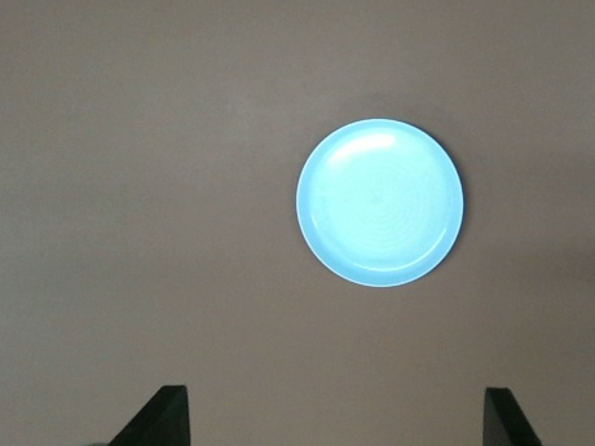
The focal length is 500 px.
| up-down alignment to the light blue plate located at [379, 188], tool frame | 69 mm up. |
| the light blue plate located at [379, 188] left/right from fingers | 23 mm right. |
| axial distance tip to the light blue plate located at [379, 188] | 403 mm. |
